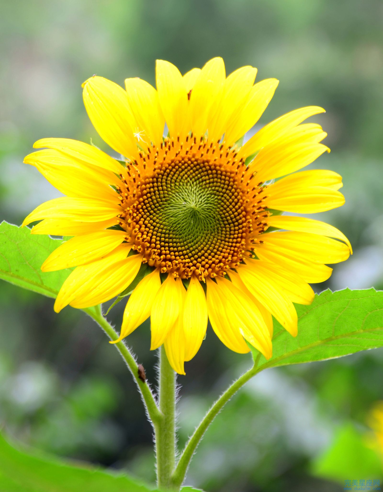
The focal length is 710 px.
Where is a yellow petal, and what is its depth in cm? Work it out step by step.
Pixel: (75, 210)
Edge pixels: (24, 219), (120, 208)
Size in pixels = sqrt((120 - 24)^2 + (219 - 208)^2) = 97 px
True size: about 4.2 cm
Depth = focal length * true size / size in pixels = 710 * 4.2 / 97 = 30.7 cm
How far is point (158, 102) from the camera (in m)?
0.336
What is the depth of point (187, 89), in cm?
33.9
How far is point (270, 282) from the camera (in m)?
0.316
